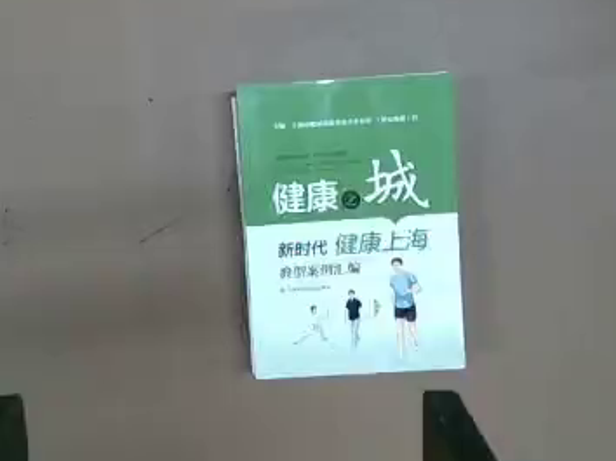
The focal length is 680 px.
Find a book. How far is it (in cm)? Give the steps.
Position in the image: (347, 173)
Opposite edges: (342, 80), (358, 373)
Span in the image = sqrt((358 - 342)^2 + (373 - 80)^2) = 293 px
Actual span ≈ 23.9 cm
Distance = focal length * actual span / span in the image = 680 * 23.9 / 293 = 55.5 cm
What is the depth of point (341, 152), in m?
0.540
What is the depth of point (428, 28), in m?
0.578
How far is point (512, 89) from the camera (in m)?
0.582
